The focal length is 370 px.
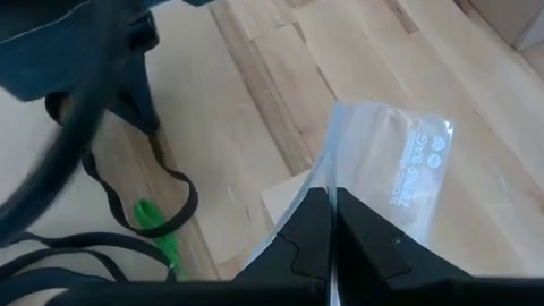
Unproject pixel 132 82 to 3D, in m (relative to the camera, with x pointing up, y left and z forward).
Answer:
(0.043, 0.085, 0.229)

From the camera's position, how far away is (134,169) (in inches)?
10.36

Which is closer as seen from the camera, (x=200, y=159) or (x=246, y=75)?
(x=200, y=159)

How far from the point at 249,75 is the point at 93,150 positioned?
12.5 centimetres

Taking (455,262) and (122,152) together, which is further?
(122,152)

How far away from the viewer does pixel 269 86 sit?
28.2cm

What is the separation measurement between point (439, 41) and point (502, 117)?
79 millimetres

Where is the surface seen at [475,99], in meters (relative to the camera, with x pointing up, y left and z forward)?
(0.041, -0.155, 0.269)

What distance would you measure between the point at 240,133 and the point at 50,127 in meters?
0.140

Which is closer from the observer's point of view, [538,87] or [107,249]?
[107,249]

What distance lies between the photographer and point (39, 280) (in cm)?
23.5

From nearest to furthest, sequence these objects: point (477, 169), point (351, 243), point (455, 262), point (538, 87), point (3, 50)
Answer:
point (351, 243), point (3, 50), point (455, 262), point (477, 169), point (538, 87)

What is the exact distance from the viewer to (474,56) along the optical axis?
0.928ft

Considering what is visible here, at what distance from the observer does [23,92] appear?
0.514 feet

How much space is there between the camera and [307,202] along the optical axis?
0.304 feet

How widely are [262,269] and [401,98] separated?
0.241 m

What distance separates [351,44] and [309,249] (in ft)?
0.835

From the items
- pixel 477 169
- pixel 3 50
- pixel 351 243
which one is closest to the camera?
pixel 351 243

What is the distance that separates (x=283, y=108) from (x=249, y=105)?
2.5 centimetres

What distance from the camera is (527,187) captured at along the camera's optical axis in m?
0.242

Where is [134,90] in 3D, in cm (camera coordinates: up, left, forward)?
(3.9, 8.6, 23.5)

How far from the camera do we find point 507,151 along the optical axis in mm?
252

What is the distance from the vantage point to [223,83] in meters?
0.285
